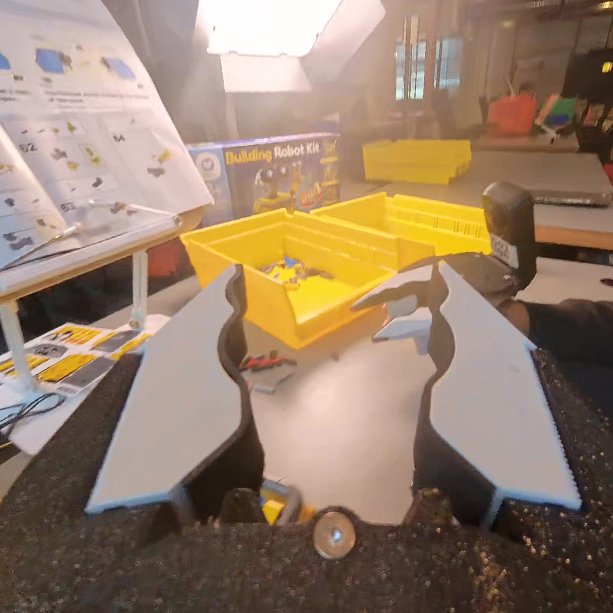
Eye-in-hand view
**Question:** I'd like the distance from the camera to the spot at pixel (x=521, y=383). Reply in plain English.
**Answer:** 3.0 inches.

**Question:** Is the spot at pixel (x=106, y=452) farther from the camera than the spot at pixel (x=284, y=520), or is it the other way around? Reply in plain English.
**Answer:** the spot at pixel (x=284, y=520)

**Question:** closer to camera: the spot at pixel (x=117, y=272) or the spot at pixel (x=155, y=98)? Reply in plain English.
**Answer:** The spot at pixel (x=155, y=98), I think.

